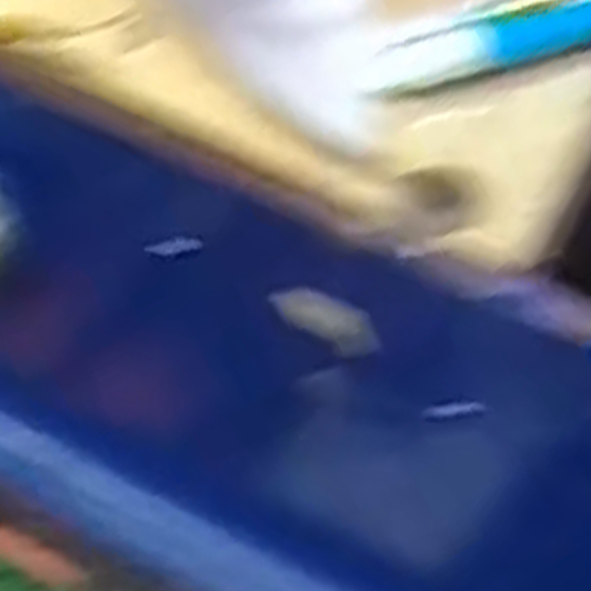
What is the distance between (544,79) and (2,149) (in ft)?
0.572

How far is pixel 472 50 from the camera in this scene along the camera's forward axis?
1.394 ft

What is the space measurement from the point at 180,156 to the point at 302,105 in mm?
45

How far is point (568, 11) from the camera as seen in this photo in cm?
43.8

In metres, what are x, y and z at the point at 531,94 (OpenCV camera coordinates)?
(0.074, -0.063, 0.439)

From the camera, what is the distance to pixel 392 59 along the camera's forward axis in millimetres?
421

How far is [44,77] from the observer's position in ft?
1.369

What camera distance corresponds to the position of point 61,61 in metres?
0.413

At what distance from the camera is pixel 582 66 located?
1.453ft

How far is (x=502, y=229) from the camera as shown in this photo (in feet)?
1.310

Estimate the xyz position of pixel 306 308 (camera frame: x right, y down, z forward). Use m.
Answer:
(0.003, 0.004, 0.410)

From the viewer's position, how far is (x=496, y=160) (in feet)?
1.384

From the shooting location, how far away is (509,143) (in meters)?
0.427

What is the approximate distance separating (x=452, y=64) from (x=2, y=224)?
154 millimetres

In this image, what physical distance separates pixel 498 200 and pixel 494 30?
0.184 feet

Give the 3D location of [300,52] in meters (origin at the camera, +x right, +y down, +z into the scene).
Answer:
(0.002, -0.076, 0.436)
